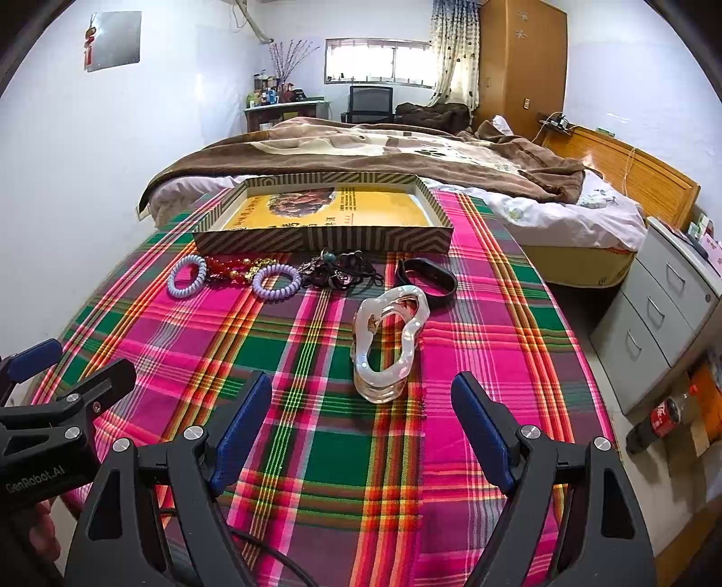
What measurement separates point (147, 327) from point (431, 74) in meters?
3.114

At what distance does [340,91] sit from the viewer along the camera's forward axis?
2220mm

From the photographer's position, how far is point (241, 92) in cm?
186.6

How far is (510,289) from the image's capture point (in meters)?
0.279

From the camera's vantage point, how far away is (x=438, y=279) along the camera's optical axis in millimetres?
277

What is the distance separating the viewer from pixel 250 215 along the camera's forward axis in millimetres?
403

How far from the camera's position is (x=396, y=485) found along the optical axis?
0.452 feet

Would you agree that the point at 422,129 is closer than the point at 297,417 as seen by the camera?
No

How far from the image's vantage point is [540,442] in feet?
0.209

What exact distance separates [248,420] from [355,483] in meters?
0.091

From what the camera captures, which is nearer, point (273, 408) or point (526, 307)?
point (273, 408)

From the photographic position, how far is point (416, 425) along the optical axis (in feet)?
0.552

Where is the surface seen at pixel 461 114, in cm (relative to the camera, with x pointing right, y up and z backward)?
(96.3, 176.0, -203.2)

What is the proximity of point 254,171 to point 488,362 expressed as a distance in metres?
0.806

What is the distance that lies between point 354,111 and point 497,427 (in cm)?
292.2

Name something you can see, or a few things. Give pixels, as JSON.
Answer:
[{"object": "grey drawer cabinet", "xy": [654, 316]}, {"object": "black band", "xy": [427, 279]}, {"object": "brown blanket", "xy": [383, 149]}, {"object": "cola bottle", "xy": [664, 415]}, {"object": "clear wavy dish", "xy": [391, 343]}]

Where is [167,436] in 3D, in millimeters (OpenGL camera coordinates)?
(-136, -95, -146)

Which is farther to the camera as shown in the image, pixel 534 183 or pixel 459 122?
pixel 459 122
